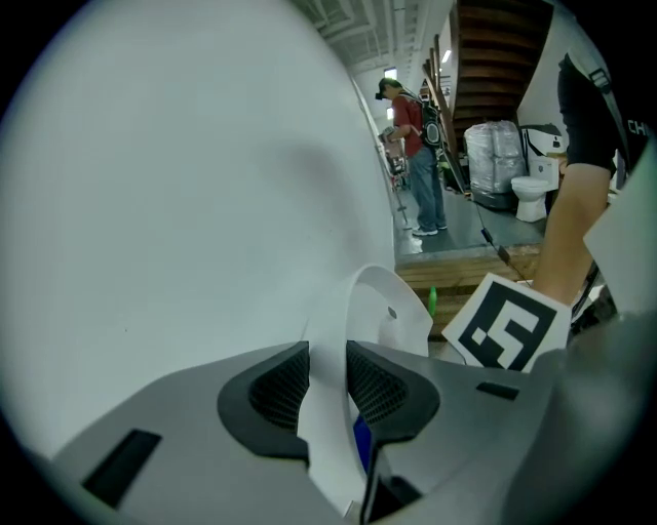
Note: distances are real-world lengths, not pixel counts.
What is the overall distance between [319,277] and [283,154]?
18.7 cm

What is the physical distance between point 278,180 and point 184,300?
163 mm

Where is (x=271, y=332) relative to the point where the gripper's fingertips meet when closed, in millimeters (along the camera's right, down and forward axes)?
(-65, 17, 34)

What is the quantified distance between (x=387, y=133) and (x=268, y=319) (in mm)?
1727

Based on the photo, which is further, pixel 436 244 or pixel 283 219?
pixel 436 244

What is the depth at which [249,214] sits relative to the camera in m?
0.137

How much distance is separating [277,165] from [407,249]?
1520 mm

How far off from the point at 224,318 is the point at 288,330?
7.8cm

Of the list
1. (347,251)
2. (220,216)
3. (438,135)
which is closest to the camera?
(220,216)

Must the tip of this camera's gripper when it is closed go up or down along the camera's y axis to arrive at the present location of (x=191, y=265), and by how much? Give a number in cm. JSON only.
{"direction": "up", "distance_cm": 5.2}

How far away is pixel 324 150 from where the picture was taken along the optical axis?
30.9cm

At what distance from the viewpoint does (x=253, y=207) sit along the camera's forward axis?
141 mm

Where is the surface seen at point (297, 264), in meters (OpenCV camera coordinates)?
(-0.038, 0.001, 0.192)

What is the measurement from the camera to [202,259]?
0.317 feet

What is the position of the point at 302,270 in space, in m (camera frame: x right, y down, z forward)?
(-0.033, 0.009, 0.200)

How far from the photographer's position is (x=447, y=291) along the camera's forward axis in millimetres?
1020

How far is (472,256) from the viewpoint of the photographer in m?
1.105

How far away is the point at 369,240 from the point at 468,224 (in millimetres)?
1704

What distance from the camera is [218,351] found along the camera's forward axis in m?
0.096

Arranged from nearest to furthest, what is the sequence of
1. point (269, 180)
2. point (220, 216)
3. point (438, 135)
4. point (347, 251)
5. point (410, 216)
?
point (220, 216)
point (269, 180)
point (347, 251)
point (438, 135)
point (410, 216)

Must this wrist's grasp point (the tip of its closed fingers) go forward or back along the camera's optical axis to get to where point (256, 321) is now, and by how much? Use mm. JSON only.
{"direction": "forward", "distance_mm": 21}

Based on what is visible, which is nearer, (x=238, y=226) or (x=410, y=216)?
(x=238, y=226)

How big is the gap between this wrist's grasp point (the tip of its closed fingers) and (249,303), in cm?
8.2

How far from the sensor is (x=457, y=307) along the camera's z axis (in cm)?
92.7

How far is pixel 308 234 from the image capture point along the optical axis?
0.726 feet

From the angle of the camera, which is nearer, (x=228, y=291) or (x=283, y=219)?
(x=228, y=291)

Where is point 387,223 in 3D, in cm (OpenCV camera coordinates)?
(50.7, -34.6, 124.7)
